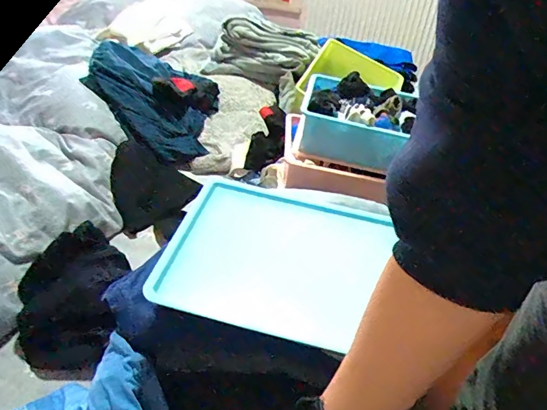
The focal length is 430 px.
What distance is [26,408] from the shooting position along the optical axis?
54.3 centimetres

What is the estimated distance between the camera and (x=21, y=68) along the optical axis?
94.1 centimetres

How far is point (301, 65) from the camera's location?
1.176 meters

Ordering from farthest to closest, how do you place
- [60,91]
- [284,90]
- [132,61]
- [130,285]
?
[284,90] → [132,61] → [60,91] → [130,285]

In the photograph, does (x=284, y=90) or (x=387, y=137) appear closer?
(x=387, y=137)

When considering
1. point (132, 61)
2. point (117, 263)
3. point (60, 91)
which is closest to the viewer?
point (117, 263)

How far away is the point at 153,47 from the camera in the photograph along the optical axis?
117.2 cm

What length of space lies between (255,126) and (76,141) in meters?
0.444

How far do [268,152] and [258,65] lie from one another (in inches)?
10.47

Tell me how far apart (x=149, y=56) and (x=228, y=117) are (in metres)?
0.238

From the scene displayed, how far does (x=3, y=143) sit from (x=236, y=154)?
1.530ft

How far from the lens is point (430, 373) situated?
0.351m

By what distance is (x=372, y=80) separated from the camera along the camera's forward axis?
118.7cm

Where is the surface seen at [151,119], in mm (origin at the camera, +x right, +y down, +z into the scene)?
(-265, -186, 944)

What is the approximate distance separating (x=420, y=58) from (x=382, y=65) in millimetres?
243

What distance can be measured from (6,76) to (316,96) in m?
0.697

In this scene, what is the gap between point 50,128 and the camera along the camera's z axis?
873mm

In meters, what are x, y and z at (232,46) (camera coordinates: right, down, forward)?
(-0.108, -0.420, 1.147)

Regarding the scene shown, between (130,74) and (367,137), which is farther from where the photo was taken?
(130,74)

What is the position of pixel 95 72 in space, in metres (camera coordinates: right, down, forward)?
(-0.385, -0.286, 0.940)

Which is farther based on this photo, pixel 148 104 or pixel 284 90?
pixel 284 90

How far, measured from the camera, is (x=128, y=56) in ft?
3.286

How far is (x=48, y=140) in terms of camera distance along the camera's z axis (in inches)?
33.04
